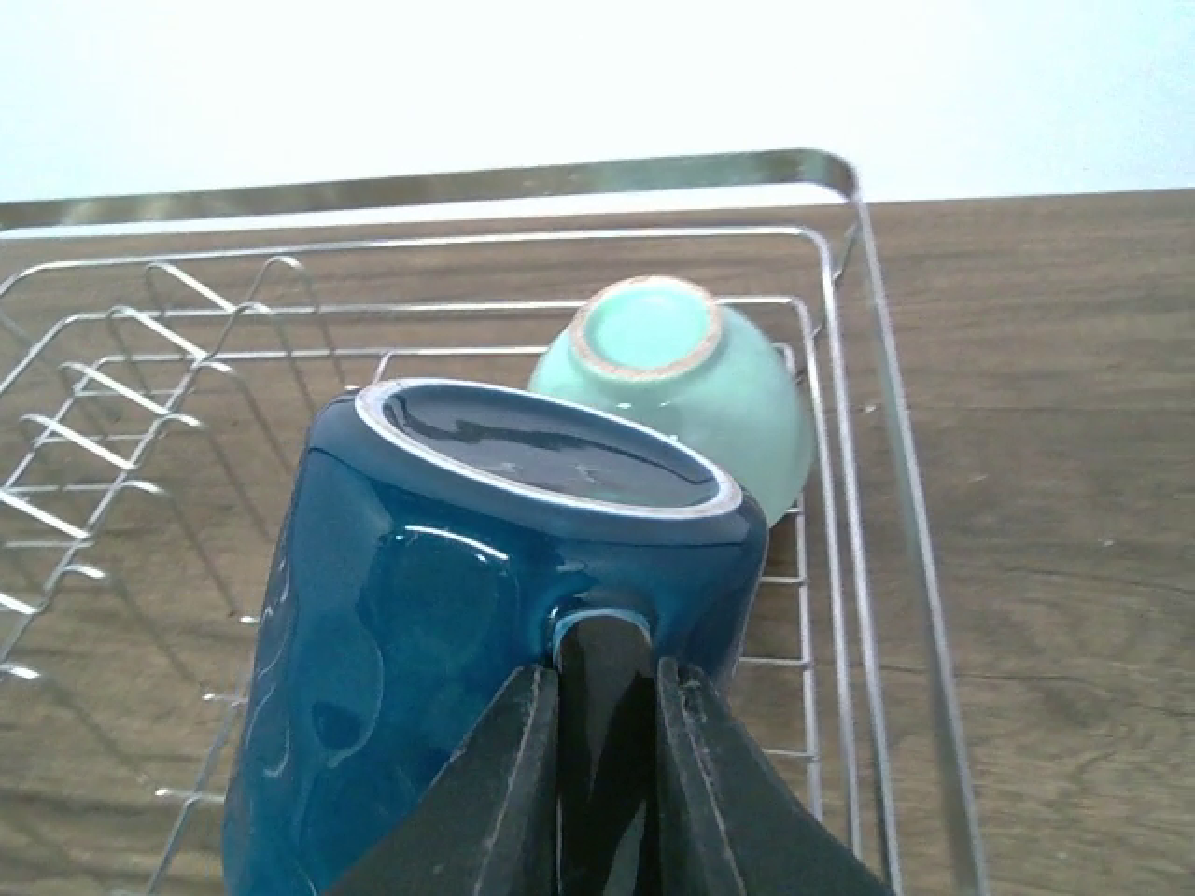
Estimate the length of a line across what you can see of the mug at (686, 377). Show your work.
True span ≈ 10.2 cm
Endpoints: (575, 316), (815, 449)
Span in pixels = √((815 − 575)² + (449 − 316)²) = 274 px
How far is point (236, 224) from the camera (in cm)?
51.4
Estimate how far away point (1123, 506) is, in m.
0.28
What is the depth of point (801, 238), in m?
0.42
